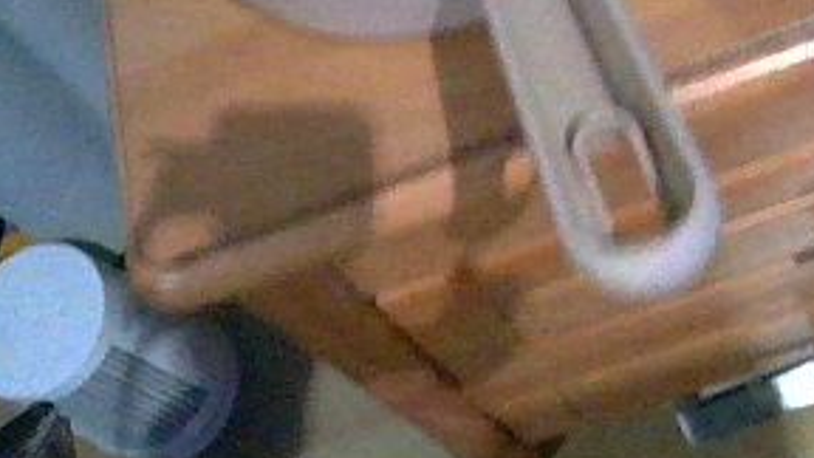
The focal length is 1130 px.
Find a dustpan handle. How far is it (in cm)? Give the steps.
Location: (586, 86)
Endpoints: (526, 136), (663, 81)
Span in pixels = √((663 - 526)² + (136 - 81)²) = 148 px
Physical span ≈ 3.0 cm
Distance = focal length × physical span / span in pixels = 1130 × 3.0 / 148 = 22.9 cm
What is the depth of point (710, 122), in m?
0.334
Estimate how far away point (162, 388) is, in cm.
79.8
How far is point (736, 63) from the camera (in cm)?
31.9
